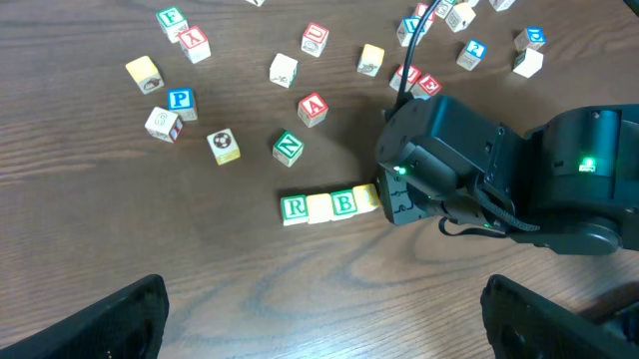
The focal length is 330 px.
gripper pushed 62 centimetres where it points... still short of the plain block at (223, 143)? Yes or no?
No
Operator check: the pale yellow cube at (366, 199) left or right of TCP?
Right
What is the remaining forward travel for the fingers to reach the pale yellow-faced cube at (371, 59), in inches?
17.1 inches
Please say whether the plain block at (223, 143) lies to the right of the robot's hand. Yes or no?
No
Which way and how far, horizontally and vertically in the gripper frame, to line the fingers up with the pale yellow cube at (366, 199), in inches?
Right by 2.2 inches / down by 5.1 inches
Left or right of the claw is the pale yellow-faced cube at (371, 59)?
Right
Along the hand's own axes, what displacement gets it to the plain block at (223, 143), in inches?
Left by 4.8 inches / down by 2.5 inches / forward by 12.1 inches
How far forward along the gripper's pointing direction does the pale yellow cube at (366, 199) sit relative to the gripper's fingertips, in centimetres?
28.5 centimetres
